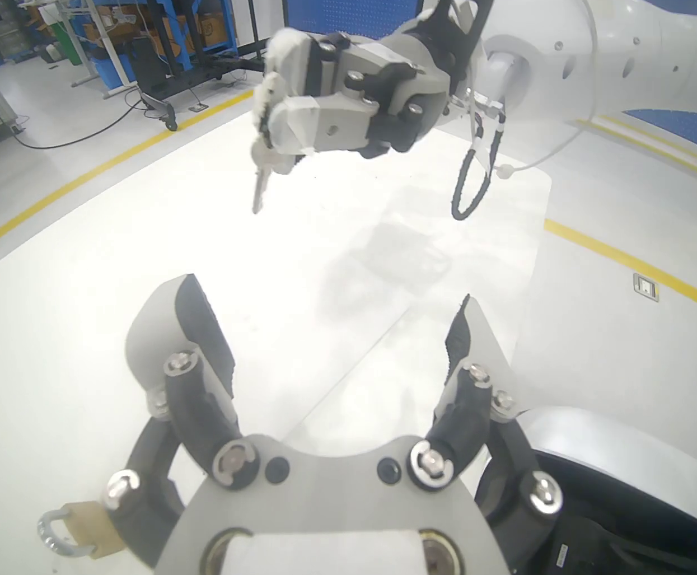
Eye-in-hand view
Measured point to point, the brass padlock seen at (88, 533) and point (218, 7) are 355 cm apart.
The distance from the camera to the brass padlock seen at (88, 533) is 15 cm.
Seen from the camera, point (78, 283) lies at a depth of 29 cm.
The camera depth at point (384, 311) is 30 cm.
Point (261, 302) sits 29 cm from the camera.
distance from point (384, 311) to point (453, 45) is roughly 23 cm
Measured from the camera, point (255, 32) sits behind point (124, 200) by 203 cm.
